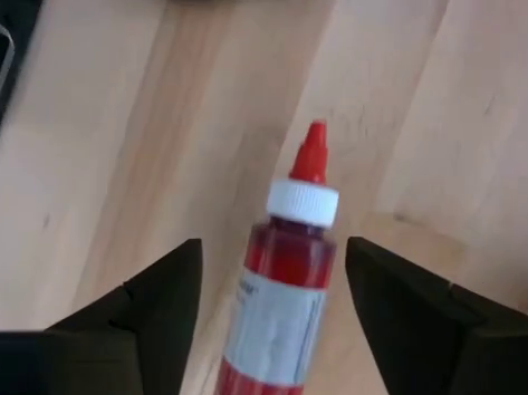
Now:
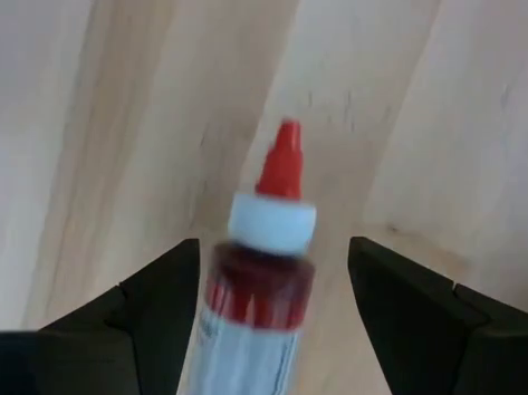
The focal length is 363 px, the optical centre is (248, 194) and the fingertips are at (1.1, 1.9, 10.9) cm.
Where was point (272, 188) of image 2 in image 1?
[303, 174]
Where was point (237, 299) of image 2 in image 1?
[275, 262]
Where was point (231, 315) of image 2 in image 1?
[270, 275]
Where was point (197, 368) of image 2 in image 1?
[237, 323]
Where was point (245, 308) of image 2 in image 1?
[281, 270]
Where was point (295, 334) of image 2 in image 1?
[322, 294]
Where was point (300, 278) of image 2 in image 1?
[326, 247]
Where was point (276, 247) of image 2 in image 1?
[307, 220]
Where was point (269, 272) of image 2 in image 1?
[301, 240]
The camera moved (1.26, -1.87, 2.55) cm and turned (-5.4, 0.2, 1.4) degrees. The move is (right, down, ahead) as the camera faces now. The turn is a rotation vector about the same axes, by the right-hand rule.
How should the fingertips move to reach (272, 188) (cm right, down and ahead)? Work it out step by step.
Same point in image 1: (303, 174)
Lens distortion: small
Without the rotation = (303, 174) rotated by (5.4, -0.2, -1.4) degrees = (301, 138)
Shift in y = 138 - 188 = -50 px
Pixels from centre = 138 - 194 = -56 px
Depth = (focal length · move down - pixels from centre · move ahead) / shift = (363 · (-1.87) - (-56) · 2.55) / (-50) = (-678.81 - (-142.8)) / (-50) = -536.01 / (-50) = 10.7 cm
Right of the camera = (x - centre x) · depth / focal length = (272 - 248) · 10.7 / 363 = 0.7 cm
Down from the camera = (y - centre y) · depth / focal length = (188 - 194) · 10.7 / 363 = -0.2 cm
Offset = (right, down, depth) - fingertips = (0.7, -0.2, 10.7) - (1.1, 1.9, 10.9) = (-0.4, -2.1, -0.2) cm
If I closed now, would that point be between the fingertips? no
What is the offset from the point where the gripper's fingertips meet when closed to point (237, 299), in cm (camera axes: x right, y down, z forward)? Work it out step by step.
Same point in image 1: (275, 262)
Lens distortion: small
Without the rotation = (275, 262) rotated by (5.4, -0.2, -1.4) degrees = (275, 226)
Shift in y = 226 - 299 = -73 px
Pixels from centre = 226 - 194 = 32 px
Depth = (focal length · move down - pixels from centre · move ahead) / shift = (363 · (-1.87) - 32 · 2.55) / (-73) = (-678.81 - 81.6) / (-73) = -760.41 / (-73) = 10.4 cm
Right of the camera = (x - centre x) · depth / focal length = (237 - 248) · 10.4 / 363 = -0.3 cm
Down from the camera = (y - centre y) · depth / focal length = (299 - 194) · 10.4 / 363 = 3.0 cm
Offset = (right, down, depth) - fingertips = (-0.3, 3.0, 10.4) - (1.1, 1.9, 10.9) = (-1.4, 1.1, -0.5) cm
If I closed now, would that point be between the fingertips? yes
